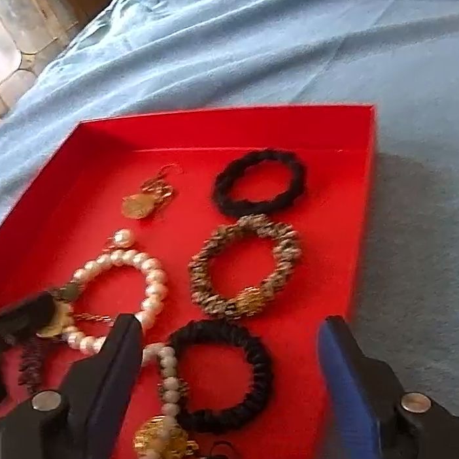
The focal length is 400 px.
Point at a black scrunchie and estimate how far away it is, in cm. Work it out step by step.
Position in the image: (234, 208)
Edges: (213, 189), (305, 176)
Apparent span = sqrt((305 - 213)**2 + (189 - 176)**2) = 93 px
Real span ~ 5.7 cm
Depth = focal length * real span / apparent span = 400 * 5.7 / 93 = 24.5 cm
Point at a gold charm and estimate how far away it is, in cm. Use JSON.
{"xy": [179, 448], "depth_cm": 14.9}
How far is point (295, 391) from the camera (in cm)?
15.7
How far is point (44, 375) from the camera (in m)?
0.196
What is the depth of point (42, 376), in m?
0.196
